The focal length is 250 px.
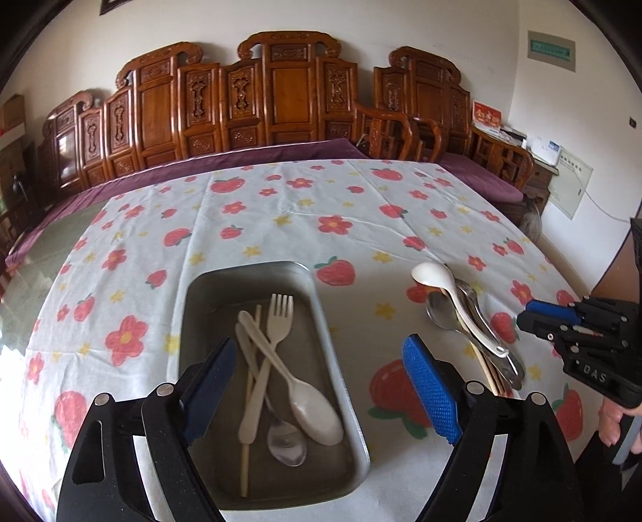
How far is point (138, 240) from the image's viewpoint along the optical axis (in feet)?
1.15

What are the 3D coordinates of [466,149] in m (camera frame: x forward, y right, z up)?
(1.253, 0.946, 0.807)

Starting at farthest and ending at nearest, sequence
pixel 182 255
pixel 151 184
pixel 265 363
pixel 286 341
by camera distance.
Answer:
1. pixel 151 184
2. pixel 182 255
3. pixel 286 341
4. pixel 265 363

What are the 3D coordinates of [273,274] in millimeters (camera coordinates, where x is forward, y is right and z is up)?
(246, -48, -1)

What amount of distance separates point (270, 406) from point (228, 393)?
0.04 metres

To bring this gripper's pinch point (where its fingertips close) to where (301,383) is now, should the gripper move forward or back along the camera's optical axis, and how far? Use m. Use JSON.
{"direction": "forward", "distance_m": 0.058}

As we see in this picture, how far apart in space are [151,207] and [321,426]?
526 mm

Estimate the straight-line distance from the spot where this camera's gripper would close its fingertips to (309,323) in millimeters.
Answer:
125

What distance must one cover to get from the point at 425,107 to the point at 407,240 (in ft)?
4.20

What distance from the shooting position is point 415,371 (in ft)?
0.33

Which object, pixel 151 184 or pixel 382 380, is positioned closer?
pixel 382 380

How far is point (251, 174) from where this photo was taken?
53.5cm

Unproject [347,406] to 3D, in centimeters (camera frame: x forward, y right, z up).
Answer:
(15.1, 1.8, -9.1)

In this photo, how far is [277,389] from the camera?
0.20 m

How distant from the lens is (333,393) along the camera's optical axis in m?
0.20

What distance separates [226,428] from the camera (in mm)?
169

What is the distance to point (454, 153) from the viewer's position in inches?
48.64

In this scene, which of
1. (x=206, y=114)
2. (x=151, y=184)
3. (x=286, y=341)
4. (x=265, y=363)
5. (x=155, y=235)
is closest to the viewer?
(x=265, y=363)

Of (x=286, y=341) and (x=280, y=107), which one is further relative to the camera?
(x=280, y=107)

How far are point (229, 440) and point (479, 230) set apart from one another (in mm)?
516

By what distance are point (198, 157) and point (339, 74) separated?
82.6 centimetres

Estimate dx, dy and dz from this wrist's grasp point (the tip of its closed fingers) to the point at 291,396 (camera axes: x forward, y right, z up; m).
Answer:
(0.051, -0.023, -0.065)

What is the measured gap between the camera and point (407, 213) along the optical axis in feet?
1.41

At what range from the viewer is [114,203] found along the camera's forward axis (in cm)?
46.6

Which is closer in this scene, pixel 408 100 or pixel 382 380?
pixel 382 380

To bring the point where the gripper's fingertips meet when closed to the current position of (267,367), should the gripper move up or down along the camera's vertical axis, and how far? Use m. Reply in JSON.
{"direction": "down", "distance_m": 0.049}

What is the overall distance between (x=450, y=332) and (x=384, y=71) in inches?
54.84
